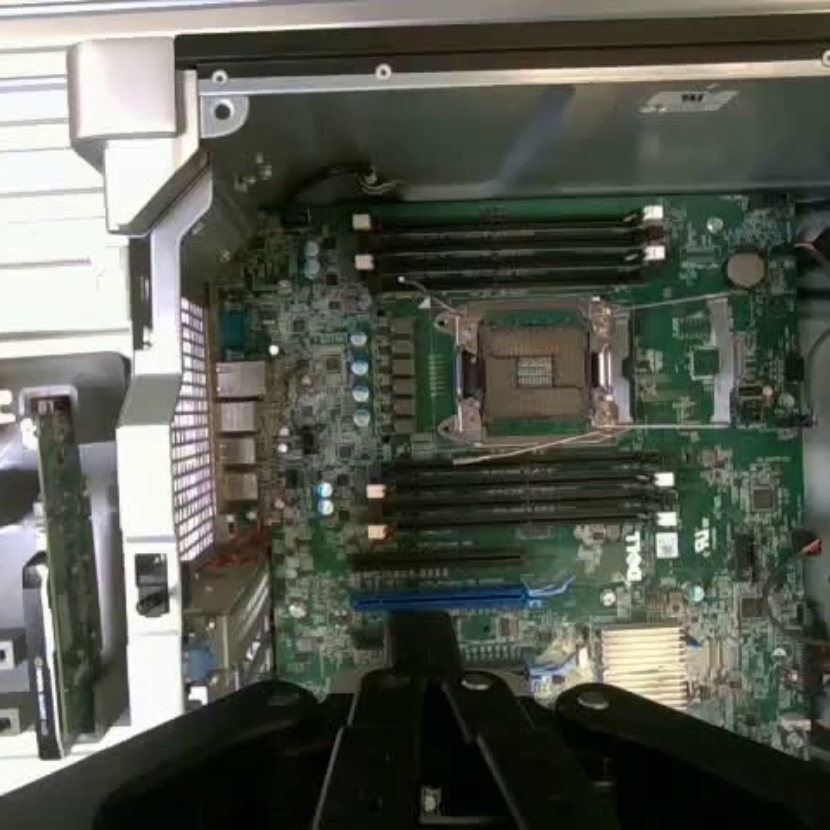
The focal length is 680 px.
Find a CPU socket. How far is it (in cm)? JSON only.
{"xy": [538, 362], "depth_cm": 35.8}
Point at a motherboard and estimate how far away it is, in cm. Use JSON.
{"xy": [516, 415], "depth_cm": 35.7}
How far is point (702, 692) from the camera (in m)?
0.361
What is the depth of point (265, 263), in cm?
35.9
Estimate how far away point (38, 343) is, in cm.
38.1
